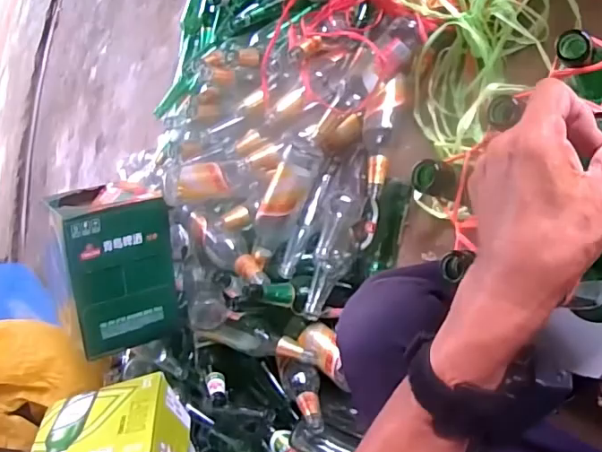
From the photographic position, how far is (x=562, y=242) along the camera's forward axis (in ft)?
0.814

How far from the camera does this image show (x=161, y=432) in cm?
91.4

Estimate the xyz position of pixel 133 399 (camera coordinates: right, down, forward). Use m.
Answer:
(-0.338, 0.306, 0.991)

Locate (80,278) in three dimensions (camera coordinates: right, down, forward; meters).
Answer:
(-0.410, 0.079, 0.949)

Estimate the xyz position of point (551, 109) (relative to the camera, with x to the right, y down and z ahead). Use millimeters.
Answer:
(127, -64, 264)

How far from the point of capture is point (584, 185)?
25.0cm

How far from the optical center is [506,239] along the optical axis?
0.265m

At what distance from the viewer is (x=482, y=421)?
0.282 meters

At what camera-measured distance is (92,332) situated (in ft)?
3.194

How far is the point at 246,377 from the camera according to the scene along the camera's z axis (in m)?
1.106

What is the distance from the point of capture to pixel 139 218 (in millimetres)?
1007

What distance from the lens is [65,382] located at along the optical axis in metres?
1.378
